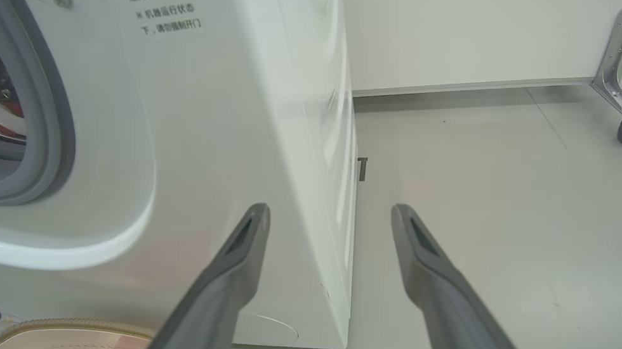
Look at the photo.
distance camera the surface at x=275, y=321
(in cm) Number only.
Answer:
35.1
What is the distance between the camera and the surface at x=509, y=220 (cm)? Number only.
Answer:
54.8
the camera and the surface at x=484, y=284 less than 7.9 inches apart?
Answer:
nope
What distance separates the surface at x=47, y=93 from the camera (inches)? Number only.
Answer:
8.0
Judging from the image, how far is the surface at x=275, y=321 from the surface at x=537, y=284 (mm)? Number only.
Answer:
401
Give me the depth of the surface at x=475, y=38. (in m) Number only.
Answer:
0.708
